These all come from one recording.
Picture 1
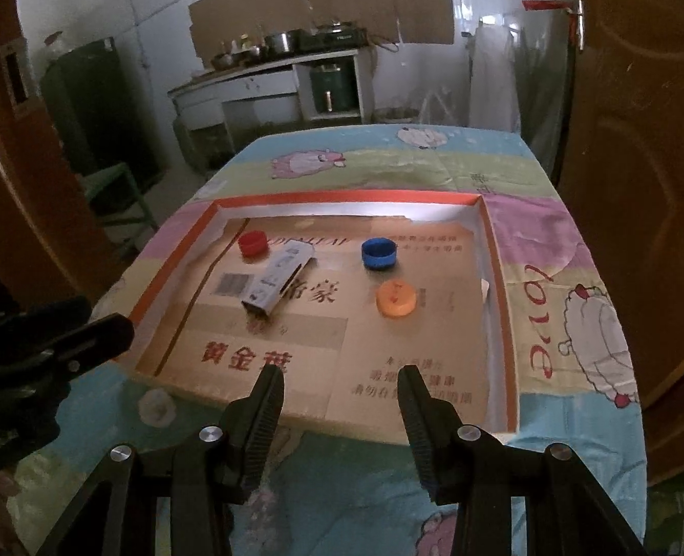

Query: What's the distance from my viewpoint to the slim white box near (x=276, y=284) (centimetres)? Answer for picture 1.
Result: 25.2 cm
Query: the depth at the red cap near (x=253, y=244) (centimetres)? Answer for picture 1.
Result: 30.0 cm
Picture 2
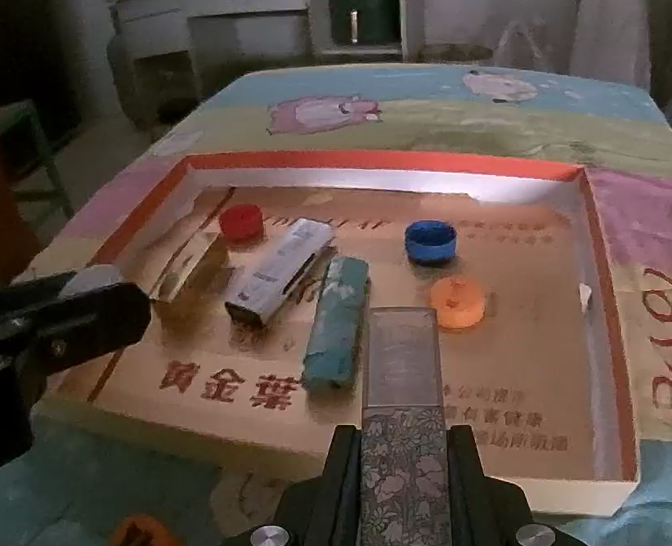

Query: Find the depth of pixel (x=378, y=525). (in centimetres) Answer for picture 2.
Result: 9.5 cm
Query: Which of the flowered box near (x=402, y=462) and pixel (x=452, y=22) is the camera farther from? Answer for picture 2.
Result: pixel (x=452, y=22)
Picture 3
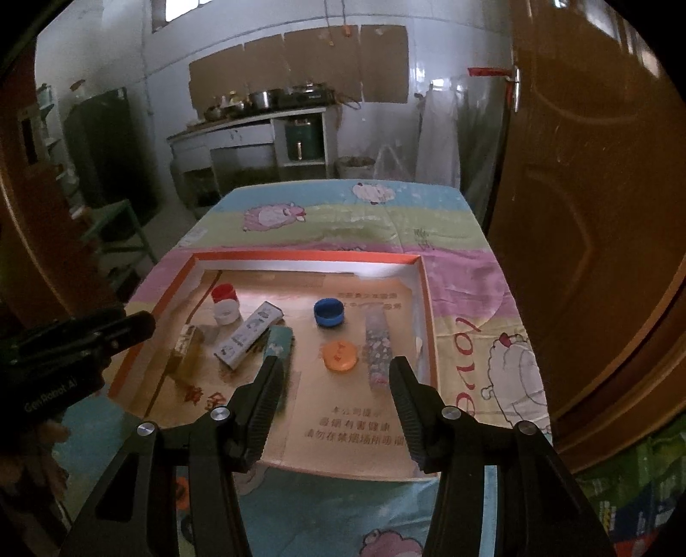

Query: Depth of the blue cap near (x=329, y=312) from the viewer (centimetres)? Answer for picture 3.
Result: 25.7 cm
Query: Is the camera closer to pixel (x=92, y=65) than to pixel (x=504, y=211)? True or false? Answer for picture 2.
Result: false
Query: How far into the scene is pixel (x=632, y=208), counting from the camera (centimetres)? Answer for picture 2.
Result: 31.7 cm
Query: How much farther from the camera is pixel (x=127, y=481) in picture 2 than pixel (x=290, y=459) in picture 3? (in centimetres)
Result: 3.6 cm
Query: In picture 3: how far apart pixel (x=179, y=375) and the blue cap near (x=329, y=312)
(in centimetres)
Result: 17.0 cm
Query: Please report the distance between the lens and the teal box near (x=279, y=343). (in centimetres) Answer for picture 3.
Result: 23.2 cm
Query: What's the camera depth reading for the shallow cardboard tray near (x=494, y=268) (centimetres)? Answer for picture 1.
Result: 22.3 cm
